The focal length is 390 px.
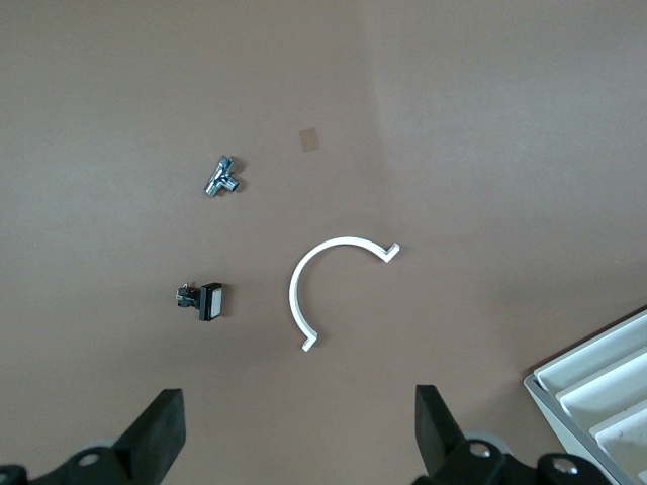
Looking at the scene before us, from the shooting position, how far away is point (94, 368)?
1.960 feet

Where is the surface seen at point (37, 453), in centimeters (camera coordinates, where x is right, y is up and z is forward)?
(-45.8, -32.7, 61.7)

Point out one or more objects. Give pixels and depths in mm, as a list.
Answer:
- white curved strip [294,288]: 550 mm

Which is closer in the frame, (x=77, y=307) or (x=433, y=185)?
(x=433, y=185)

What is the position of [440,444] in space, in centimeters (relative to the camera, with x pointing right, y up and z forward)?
(3.4, -5.8, 11.5)

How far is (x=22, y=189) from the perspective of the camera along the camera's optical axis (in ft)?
1.877

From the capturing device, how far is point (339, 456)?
0.589m

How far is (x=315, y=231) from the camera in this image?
55.4 cm

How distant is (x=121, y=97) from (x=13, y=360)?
43.8cm

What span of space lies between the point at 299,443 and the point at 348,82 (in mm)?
528

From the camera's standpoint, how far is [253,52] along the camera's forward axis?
0.531m

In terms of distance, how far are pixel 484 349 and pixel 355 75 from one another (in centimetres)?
42.3

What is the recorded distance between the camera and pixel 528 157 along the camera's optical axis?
52.4cm

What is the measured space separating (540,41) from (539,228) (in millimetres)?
245

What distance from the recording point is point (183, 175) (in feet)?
1.824

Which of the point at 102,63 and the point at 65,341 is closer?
the point at 102,63

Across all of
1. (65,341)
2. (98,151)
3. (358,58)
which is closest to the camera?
(358,58)

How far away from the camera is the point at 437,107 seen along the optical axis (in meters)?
0.524
